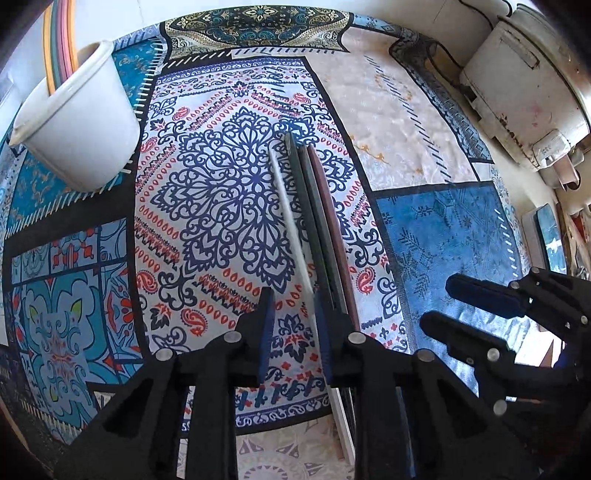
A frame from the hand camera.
(1) Is the point at (386, 88) nearer to the camera than the point at (254, 76), or the other way round?
Solution: point at (254, 76)
(2) Find the distance between the point at (386, 88) and the white chopstick near (291, 221). Measure in millimeters. Roughly is fine.
Solution: 219
(3) Tell which is farther away: the point at (484, 203) or the point at (304, 209).
Solution: point at (484, 203)
(4) I want to know how far the point at (385, 195) is from the camera. Measure in millimeters. Roughly is fine.
Solution: 165
(5) What is the distance between the camera and the white chopstick near (291, 221)? Measure in millimeters. Roughly is fine.
Solution: 144
(6) checking depth order, the point at (462, 104) or the point at (463, 158) nearer the camera?
Solution: point at (463, 158)
(7) Roughly how far is the point at (385, 195) from the point at (254, 76) in the actual scene? Measure in millimeters. Roughly is fine.
Solution: 171
